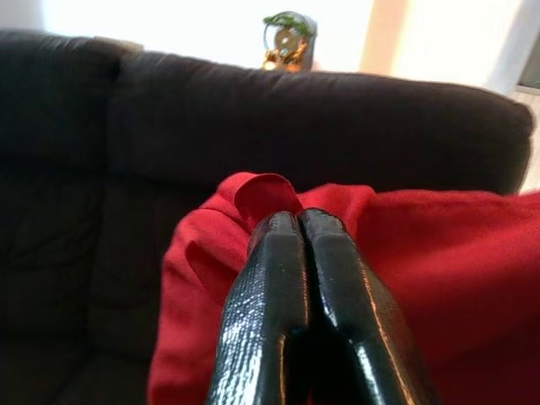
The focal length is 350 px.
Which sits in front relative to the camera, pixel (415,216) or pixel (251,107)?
pixel (415,216)
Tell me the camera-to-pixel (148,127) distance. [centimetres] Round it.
54 centimetres
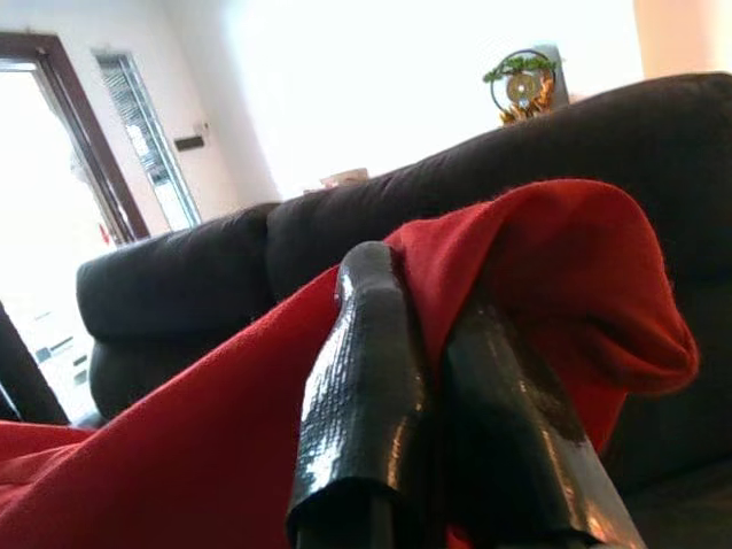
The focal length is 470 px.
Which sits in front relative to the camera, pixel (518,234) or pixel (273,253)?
pixel (518,234)
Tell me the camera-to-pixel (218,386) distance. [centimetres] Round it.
9 centimetres
